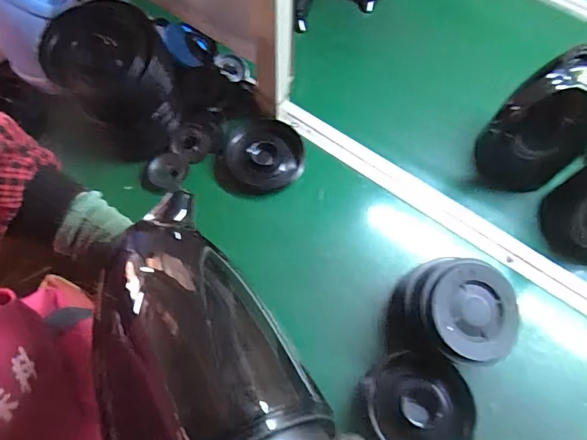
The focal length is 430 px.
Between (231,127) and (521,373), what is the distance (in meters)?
0.523

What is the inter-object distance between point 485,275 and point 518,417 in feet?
0.599

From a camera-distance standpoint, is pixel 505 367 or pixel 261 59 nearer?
pixel 505 367

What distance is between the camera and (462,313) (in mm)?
507

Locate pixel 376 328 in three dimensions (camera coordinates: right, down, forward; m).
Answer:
(0.109, 0.143, 0.578)

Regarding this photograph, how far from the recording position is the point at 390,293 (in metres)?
0.603

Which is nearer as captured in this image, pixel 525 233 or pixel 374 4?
pixel 525 233

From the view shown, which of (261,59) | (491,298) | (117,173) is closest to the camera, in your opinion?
(491,298)

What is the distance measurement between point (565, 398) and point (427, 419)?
0.187 metres

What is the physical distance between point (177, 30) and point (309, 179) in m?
0.344

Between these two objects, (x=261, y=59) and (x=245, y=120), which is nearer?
(x=245, y=120)

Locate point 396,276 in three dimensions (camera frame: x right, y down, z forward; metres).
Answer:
(0.144, 0.078, 0.613)

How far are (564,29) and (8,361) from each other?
3.023 feet

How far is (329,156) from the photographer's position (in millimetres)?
681

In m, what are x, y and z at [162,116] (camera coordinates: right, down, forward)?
(-0.195, -0.155, 0.631)

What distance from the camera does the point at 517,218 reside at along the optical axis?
2.192 ft

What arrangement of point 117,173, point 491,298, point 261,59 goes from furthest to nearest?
point 261,59
point 117,173
point 491,298

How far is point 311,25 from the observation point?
0.806 meters

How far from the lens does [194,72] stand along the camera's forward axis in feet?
2.236

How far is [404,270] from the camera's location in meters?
0.618

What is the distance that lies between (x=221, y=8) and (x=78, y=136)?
356 millimetres

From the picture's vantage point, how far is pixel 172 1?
0.685 m

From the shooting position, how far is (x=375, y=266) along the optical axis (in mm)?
625
